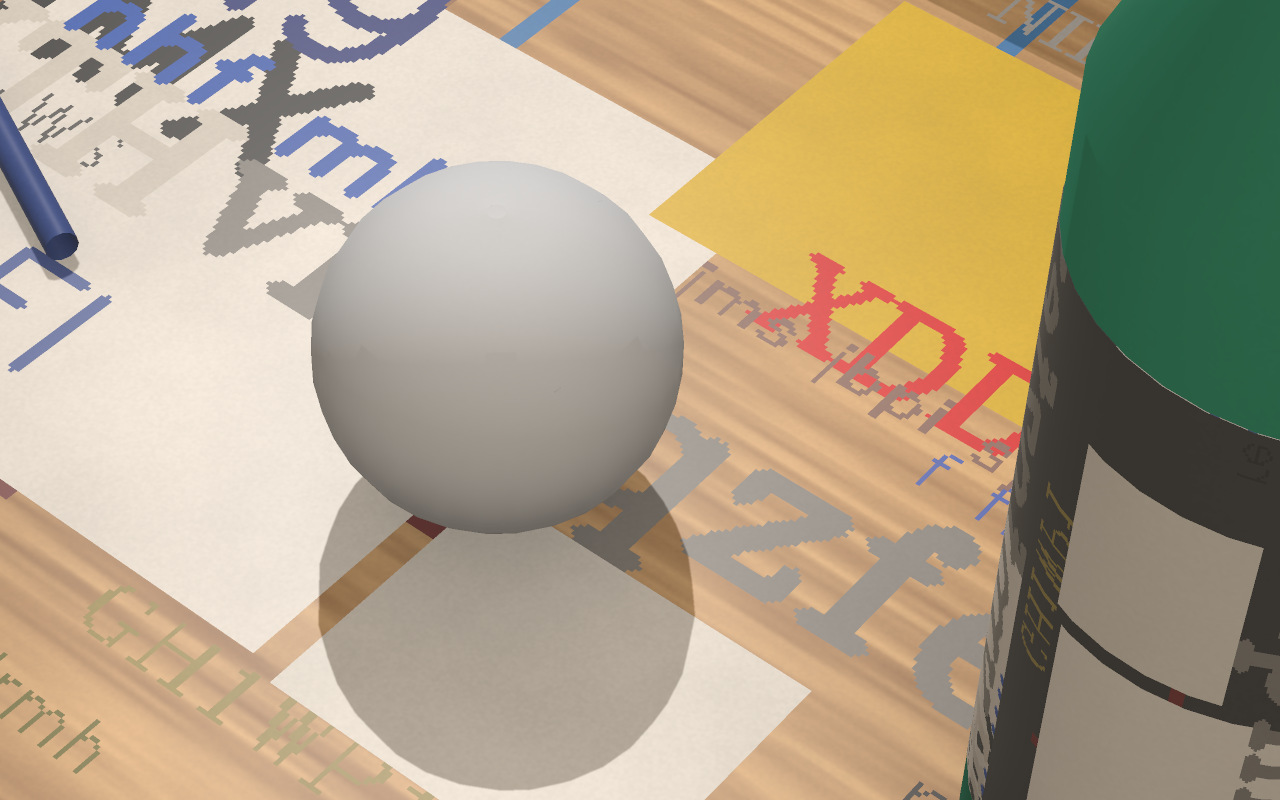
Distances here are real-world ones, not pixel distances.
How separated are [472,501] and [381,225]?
0.040 metres

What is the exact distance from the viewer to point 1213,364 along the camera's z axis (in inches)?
12.32

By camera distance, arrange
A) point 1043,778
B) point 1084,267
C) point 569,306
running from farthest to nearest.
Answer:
1. point 569,306
2. point 1043,778
3. point 1084,267

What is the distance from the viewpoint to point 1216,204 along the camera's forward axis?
0.304 meters

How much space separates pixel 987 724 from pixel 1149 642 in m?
0.047

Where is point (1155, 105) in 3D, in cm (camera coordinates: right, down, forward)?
(5.1, -2.9, 31.0)

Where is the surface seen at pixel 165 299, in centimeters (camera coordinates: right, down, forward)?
(-7.3, -1.5, 48.0)

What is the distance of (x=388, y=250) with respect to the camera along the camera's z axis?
420mm

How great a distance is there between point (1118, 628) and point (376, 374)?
0.382 feet

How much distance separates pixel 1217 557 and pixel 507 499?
0.121 m

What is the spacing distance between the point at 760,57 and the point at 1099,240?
209mm

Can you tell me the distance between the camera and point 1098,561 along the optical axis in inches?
13.54

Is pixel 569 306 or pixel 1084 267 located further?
pixel 569 306

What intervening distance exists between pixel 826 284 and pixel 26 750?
0.476 ft

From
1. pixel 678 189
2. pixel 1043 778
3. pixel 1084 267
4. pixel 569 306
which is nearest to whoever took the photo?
pixel 1084 267

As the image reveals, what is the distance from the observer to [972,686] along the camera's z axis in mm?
432

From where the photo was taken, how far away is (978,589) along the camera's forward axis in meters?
0.444

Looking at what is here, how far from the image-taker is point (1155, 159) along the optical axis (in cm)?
30.9

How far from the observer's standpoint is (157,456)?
0.458 metres

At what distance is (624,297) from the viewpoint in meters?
0.420

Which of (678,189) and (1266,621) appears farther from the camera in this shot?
(678,189)

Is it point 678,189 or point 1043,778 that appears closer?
point 1043,778

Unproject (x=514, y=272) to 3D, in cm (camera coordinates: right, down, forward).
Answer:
(-1.7, -1.7, 41.4)
